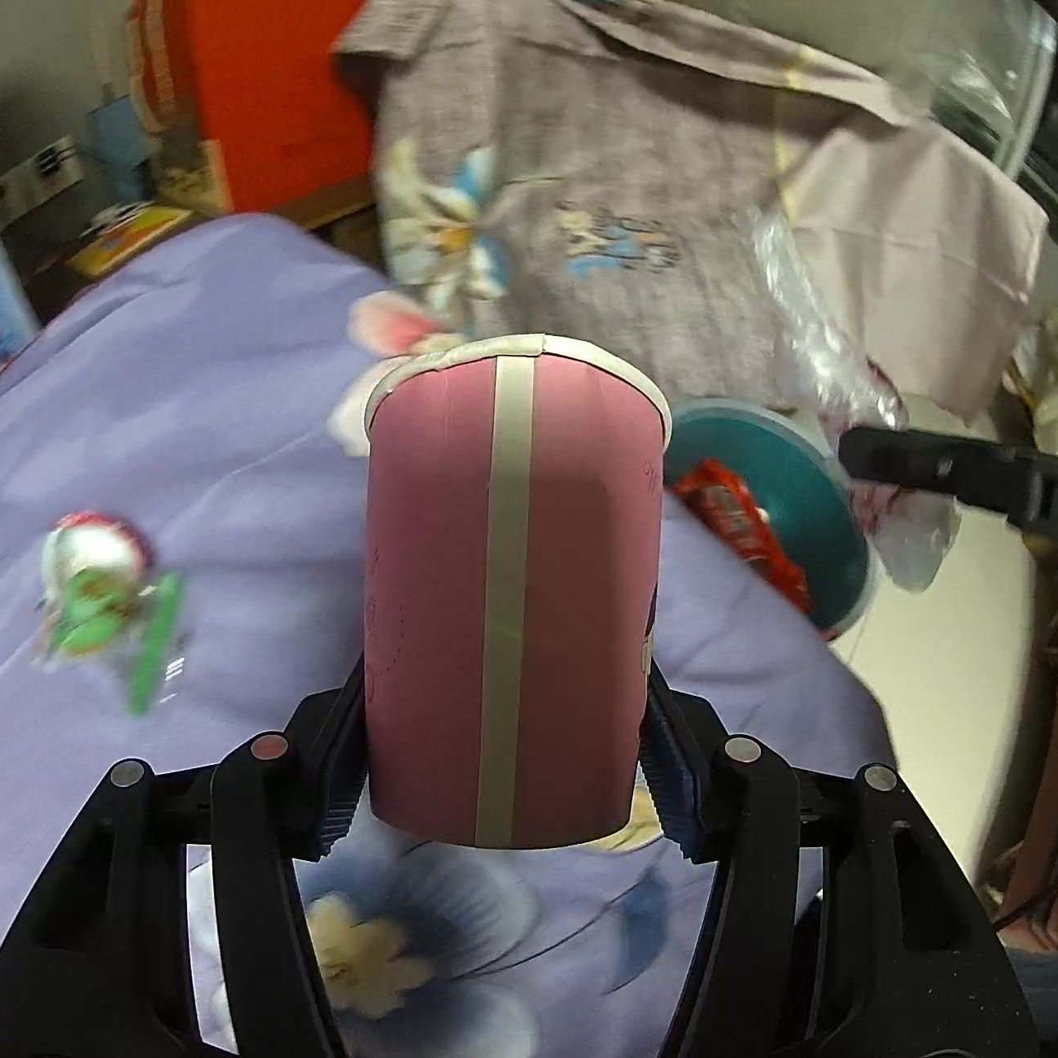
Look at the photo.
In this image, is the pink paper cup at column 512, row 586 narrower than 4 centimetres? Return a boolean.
false
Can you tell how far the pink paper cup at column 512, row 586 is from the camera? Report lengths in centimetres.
approx. 7.8 centimetres
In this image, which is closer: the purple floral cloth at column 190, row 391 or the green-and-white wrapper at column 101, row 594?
the green-and-white wrapper
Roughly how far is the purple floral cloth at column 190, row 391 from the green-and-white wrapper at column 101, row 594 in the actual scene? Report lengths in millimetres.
approx. 154 millimetres
